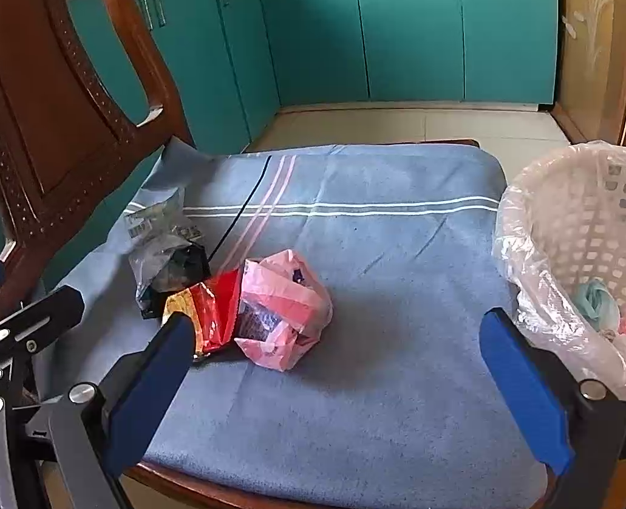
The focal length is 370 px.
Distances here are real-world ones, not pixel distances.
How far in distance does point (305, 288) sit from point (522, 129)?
141.1 cm

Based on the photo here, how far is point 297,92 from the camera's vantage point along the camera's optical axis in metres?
1.554

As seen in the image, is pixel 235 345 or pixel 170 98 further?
pixel 170 98

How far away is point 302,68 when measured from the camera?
4.819ft

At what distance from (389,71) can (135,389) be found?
5.160ft

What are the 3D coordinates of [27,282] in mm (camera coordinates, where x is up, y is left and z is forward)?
(-34, 257, 262)

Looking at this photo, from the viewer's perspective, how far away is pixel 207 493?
0.610ft

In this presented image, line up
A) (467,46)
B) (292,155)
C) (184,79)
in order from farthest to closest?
1. (467,46)
2. (184,79)
3. (292,155)

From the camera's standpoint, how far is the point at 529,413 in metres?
0.076

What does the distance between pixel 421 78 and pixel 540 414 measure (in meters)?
1.566

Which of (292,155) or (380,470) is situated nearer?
(380,470)

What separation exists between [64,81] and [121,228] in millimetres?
188

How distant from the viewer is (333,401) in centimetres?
21.6

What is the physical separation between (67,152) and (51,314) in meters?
0.266

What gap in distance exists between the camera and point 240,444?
0.659ft

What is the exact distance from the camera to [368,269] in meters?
0.292

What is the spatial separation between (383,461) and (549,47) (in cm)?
160.8

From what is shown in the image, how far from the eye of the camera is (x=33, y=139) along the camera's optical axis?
269mm

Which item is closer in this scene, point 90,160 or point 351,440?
point 351,440

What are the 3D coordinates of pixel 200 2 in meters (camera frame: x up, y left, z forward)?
(0.767, 0.370, 0.933)

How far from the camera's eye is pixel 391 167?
383mm

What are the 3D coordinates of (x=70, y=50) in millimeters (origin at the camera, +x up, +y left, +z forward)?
(206, 268, 293)

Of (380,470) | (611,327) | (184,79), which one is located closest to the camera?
(380,470)
